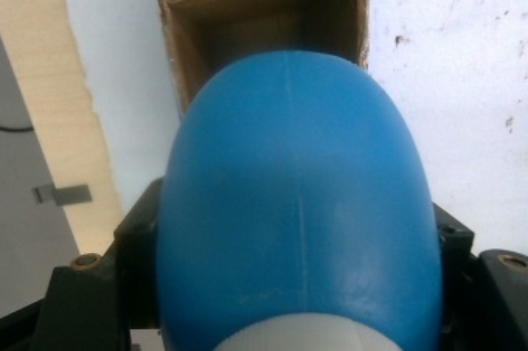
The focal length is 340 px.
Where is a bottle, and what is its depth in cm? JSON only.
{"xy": [295, 210], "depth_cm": 6.6}
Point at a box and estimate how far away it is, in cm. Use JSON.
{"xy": [257, 31], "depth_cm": 31.1}
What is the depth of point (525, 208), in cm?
36.7
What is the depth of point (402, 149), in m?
0.08
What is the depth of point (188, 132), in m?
0.08
